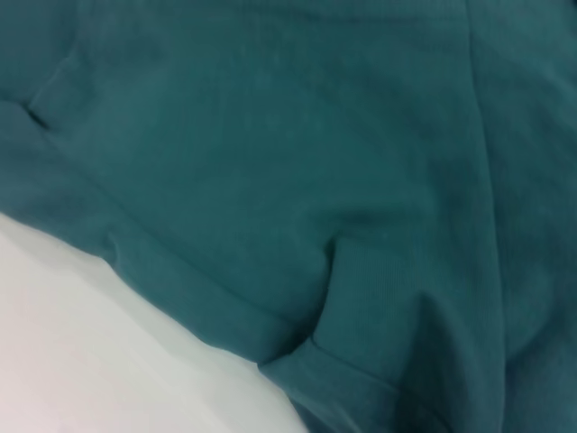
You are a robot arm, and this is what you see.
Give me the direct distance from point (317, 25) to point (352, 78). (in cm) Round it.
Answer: 3 cm
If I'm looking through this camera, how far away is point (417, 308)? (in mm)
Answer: 193 mm
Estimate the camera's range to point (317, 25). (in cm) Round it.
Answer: 24 cm
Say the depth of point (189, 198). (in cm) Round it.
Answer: 20 cm
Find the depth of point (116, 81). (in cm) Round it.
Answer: 22 cm
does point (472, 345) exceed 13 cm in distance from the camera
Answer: yep
